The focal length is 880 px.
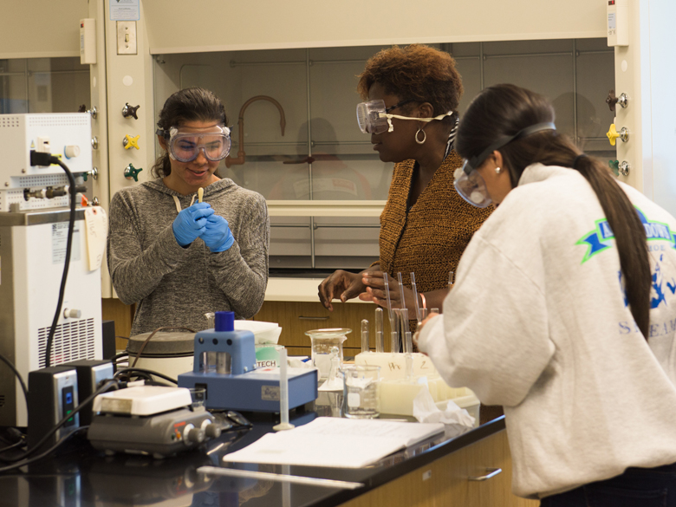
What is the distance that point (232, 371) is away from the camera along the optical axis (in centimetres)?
155

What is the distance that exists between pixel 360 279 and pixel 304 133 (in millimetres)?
2030

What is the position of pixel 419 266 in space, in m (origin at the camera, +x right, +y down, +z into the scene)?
(0.20, 0.03, 2.14)

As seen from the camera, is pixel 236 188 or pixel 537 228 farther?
pixel 236 188

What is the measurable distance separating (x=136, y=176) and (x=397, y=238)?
1.68m

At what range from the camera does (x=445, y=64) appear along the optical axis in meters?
2.21

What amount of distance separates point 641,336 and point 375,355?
591 mm

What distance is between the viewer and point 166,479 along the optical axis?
3.99 feet

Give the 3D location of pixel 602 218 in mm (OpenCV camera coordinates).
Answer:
(367, -48, 1217)

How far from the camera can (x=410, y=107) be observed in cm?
218

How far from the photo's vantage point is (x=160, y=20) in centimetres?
368

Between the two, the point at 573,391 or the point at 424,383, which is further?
the point at 424,383

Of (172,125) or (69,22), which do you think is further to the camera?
(69,22)

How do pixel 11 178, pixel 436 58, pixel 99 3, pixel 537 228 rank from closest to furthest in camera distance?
pixel 537 228 < pixel 11 178 < pixel 436 58 < pixel 99 3

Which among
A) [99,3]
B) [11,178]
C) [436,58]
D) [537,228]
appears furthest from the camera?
[99,3]

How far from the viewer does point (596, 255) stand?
47.0 inches

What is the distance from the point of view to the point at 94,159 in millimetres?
3622

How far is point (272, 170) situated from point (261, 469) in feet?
9.83

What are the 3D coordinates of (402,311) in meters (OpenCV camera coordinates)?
(0.13, 0.11, 1.72)

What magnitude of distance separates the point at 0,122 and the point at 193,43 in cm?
226

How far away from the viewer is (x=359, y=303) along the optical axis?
3.48 meters

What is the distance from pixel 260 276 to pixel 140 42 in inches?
70.3

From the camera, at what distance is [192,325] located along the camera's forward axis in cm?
218
